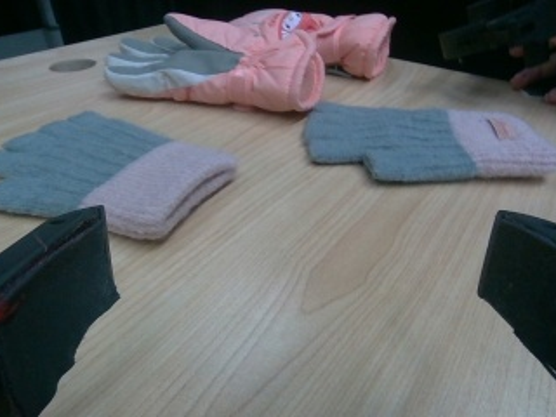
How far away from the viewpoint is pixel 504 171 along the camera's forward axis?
0.795ft

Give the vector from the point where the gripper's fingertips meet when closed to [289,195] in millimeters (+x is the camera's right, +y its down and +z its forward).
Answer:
(1, -14, 108)

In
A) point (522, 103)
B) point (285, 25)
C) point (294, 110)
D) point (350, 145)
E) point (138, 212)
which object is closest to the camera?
point (138, 212)

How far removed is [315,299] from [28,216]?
0.159 m

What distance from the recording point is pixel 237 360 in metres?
0.135

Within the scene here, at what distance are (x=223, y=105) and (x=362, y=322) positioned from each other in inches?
9.17

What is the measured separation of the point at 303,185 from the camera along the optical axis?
0.756 feet

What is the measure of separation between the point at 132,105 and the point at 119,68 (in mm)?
37

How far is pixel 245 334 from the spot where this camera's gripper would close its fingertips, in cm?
5.5

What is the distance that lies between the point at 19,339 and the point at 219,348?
89 mm

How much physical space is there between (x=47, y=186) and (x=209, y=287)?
118mm

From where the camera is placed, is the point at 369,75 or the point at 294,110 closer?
the point at 294,110

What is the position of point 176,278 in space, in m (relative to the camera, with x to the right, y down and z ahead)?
(-0.045, 0.031, 0.166)

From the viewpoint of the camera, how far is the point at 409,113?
29.7 centimetres

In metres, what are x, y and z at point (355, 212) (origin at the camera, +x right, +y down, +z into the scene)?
(0.042, 0.002, 0.210)

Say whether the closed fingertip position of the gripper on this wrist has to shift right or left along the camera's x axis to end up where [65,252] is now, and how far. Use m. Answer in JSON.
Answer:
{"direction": "left", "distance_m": 0.046}

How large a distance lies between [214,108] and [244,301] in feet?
0.676

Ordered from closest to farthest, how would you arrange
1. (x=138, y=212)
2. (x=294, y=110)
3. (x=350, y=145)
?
(x=138, y=212) < (x=350, y=145) < (x=294, y=110)

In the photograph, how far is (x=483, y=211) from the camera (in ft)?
0.708

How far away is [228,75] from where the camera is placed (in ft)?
0.975

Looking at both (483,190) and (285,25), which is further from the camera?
(285,25)

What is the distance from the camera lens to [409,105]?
33.7 centimetres

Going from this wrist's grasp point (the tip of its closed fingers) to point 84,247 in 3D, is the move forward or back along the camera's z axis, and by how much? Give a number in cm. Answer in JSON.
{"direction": "back", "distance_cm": 3.6}

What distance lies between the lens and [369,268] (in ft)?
0.578

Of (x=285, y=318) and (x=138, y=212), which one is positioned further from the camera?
(x=138, y=212)

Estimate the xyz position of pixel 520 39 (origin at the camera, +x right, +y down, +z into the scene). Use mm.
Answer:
(191, -134, 305)

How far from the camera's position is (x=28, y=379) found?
6.0 centimetres
